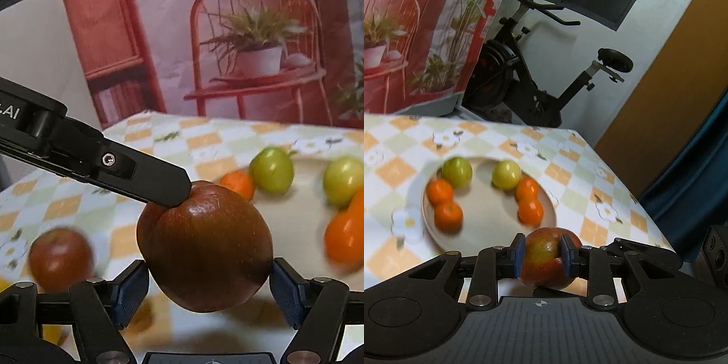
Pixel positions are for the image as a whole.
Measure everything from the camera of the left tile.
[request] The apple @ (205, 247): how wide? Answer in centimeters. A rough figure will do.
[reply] 5 cm
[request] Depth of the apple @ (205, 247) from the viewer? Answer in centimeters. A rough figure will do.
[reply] 12 cm
